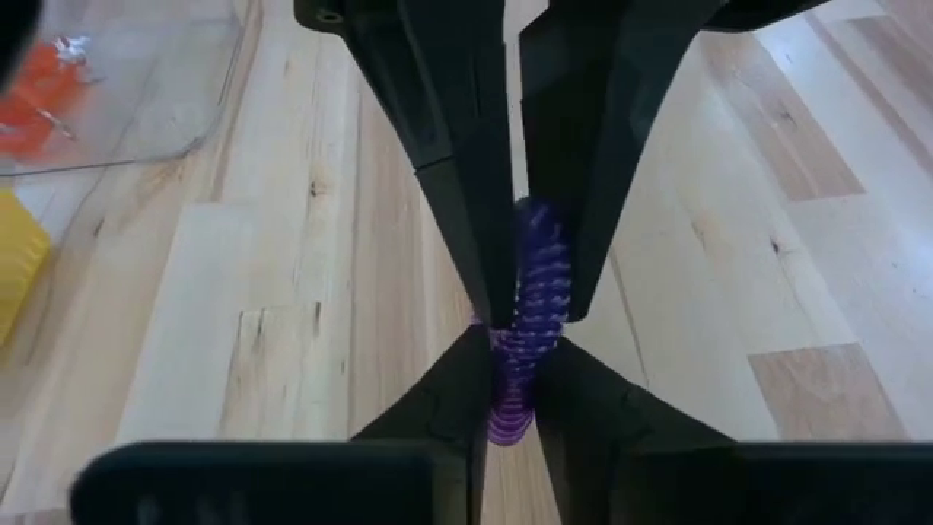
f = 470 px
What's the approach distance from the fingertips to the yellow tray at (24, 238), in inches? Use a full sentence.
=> Measured along the approach axis, the fingertips are short of the yellow tray at (24, 238) by 4.9 in.
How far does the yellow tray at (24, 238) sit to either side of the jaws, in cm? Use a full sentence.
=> The off-center distance of the yellow tray at (24, 238) from the gripper centerline is 23.0 cm to the left.
